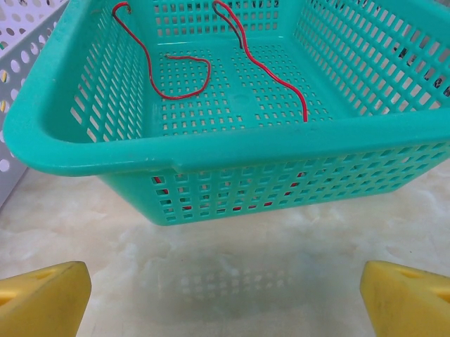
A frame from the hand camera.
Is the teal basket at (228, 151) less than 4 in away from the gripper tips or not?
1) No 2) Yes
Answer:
2)
